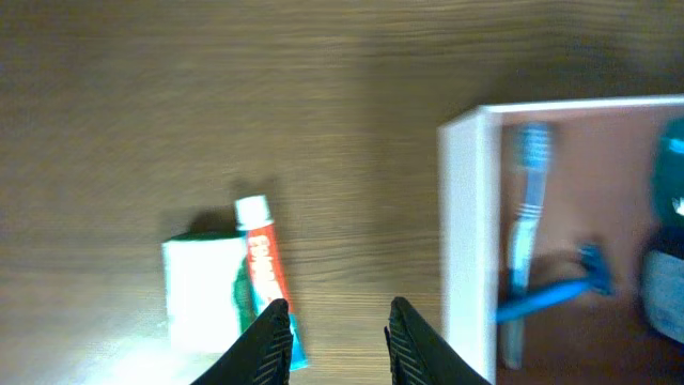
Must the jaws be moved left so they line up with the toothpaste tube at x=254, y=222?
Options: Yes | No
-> Yes
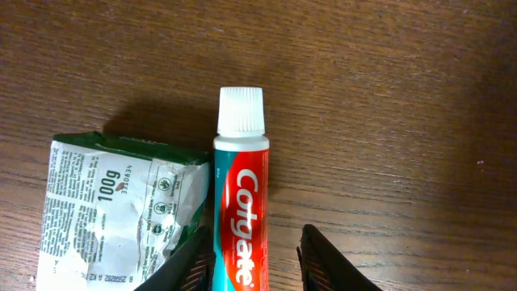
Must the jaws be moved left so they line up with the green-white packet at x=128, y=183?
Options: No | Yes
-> Yes
